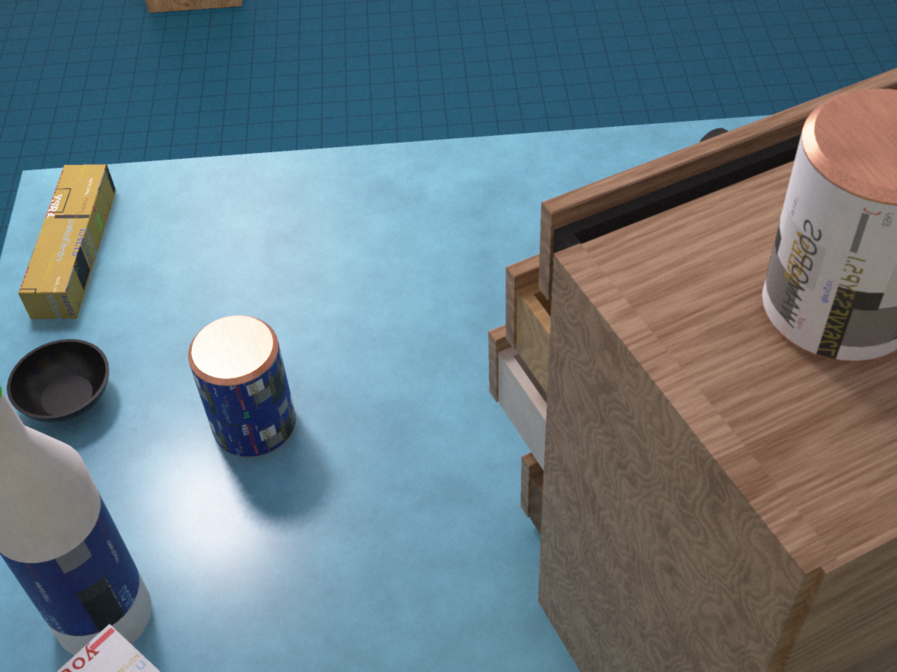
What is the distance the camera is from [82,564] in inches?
31.17

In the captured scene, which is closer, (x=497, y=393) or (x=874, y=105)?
(x=874, y=105)

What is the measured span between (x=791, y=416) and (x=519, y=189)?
0.706 m

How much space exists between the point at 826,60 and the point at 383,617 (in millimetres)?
1789

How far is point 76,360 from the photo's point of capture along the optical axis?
1.061 m

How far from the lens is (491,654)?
0.875 m

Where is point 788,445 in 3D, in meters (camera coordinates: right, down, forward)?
(0.154, 0.050, 0.521)

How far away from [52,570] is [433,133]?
154.1 cm

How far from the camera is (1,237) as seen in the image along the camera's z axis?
2.062m

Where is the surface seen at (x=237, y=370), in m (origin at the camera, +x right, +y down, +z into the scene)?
(-0.169, 0.028, 0.921)

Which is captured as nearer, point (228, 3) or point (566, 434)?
point (566, 434)

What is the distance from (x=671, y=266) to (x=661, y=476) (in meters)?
0.108

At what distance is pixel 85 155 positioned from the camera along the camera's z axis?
86.52 inches

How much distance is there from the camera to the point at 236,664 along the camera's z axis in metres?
0.877

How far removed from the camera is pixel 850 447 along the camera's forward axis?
0.519m

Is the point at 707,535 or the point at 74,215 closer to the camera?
the point at 707,535

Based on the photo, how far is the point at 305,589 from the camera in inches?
36.06

